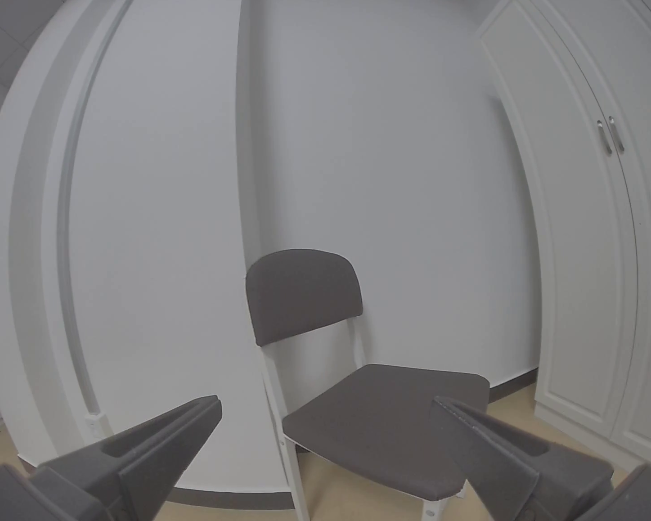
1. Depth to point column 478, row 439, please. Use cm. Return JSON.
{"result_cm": 5.1}
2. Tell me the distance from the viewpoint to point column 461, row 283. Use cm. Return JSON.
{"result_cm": 87.9}
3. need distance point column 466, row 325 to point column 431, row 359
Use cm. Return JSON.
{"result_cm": 21.2}
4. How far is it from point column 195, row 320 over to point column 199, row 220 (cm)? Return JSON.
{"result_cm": 25.0}
